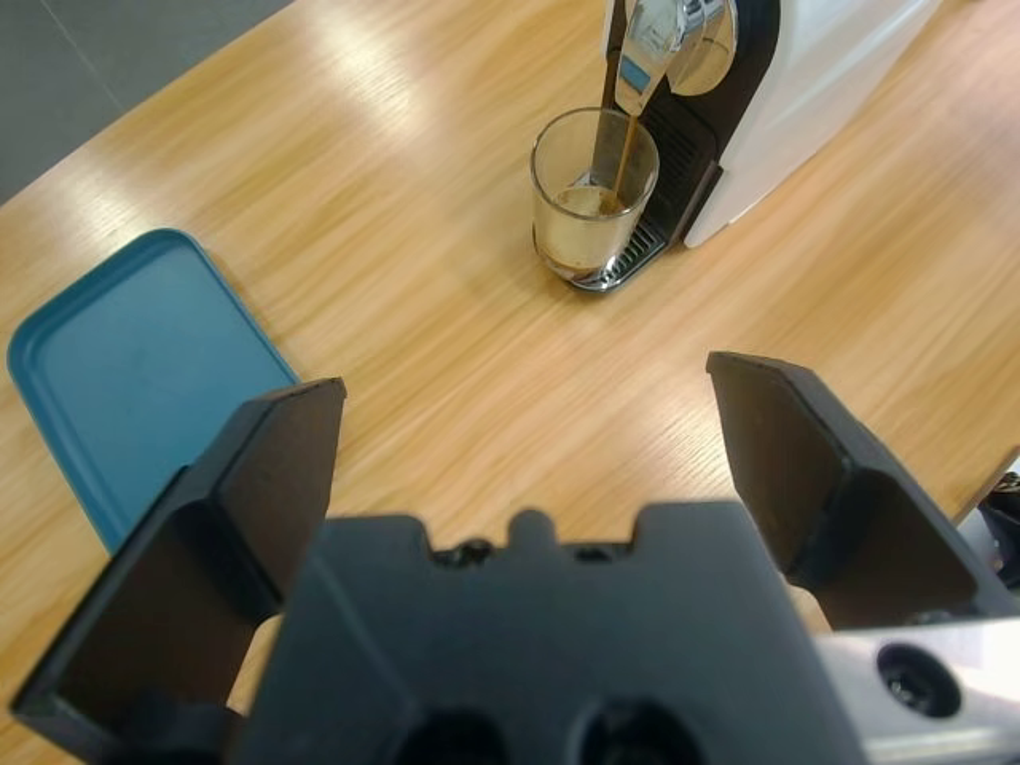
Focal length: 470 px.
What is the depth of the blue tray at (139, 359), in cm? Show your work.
Actual size ≈ 17.3 cm
Edges: (50, 449), (242, 306)
Apparent size = √((242 - 50)² + (449 - 306)²) = 239 px
Depth = focal length · actual size / apparent size = 470 · 17.3 / 239 = 34.0 cm
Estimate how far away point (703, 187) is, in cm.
29.3
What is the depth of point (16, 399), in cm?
35.6
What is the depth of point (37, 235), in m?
0.383
